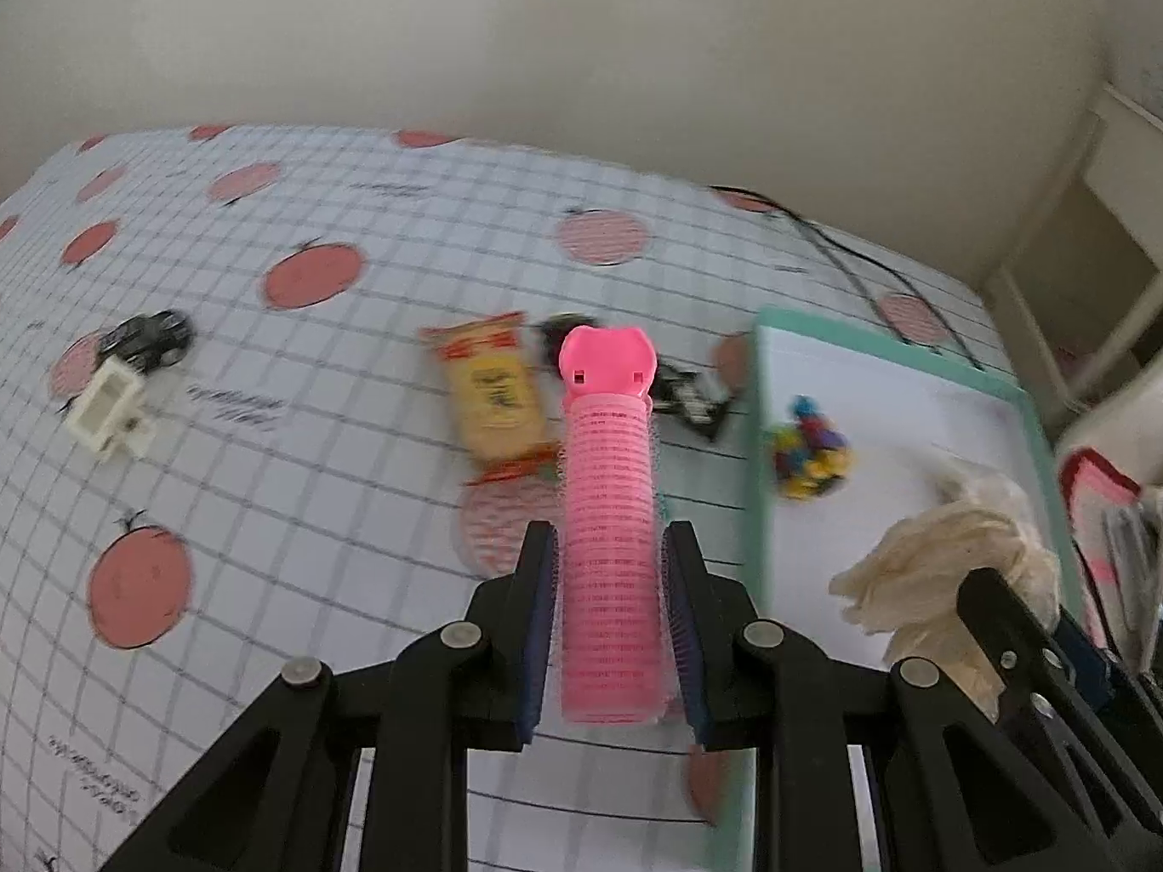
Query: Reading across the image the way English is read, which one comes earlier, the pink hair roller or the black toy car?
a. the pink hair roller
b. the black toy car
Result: b. the black toy car
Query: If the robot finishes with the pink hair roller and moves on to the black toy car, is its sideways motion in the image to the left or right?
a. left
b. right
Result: a. left
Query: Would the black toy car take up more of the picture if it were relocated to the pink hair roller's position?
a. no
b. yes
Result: b. yes
